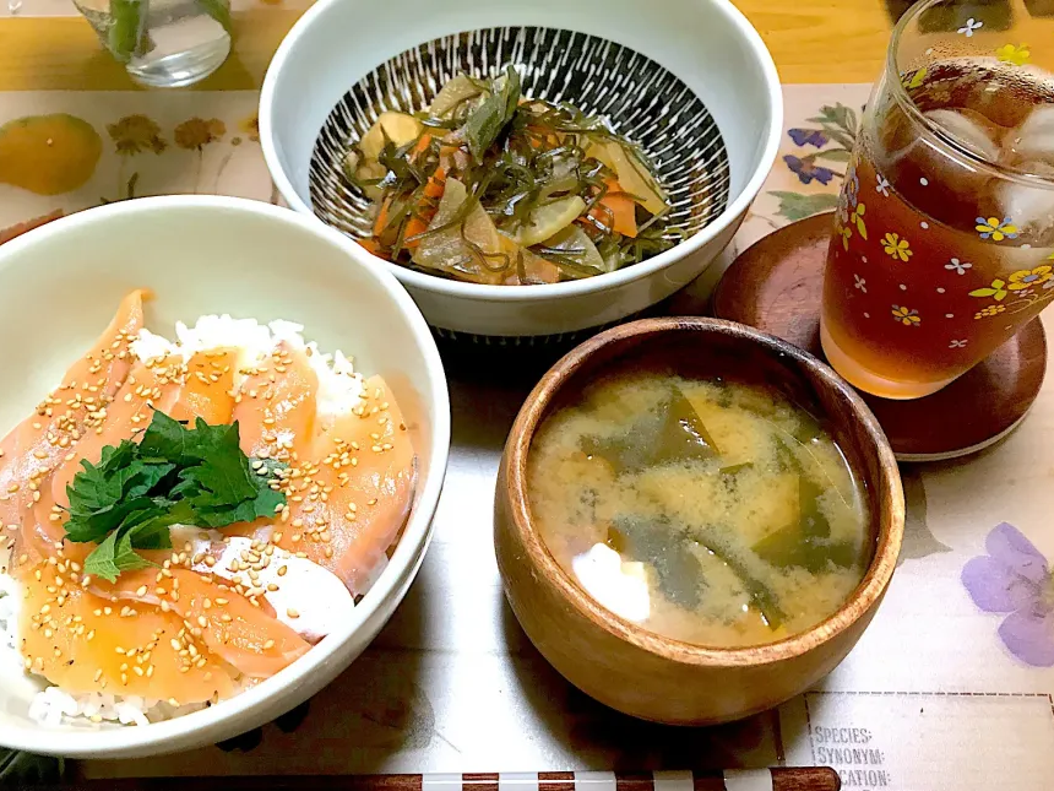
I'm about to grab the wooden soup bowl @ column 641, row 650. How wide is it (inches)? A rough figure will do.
4 in.
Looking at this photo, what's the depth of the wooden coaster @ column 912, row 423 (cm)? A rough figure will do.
37 cm.
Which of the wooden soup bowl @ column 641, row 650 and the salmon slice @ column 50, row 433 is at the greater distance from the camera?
The salmon slice.
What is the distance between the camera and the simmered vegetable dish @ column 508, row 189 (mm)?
397 mm.
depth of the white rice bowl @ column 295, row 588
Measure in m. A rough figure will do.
0.32 m.
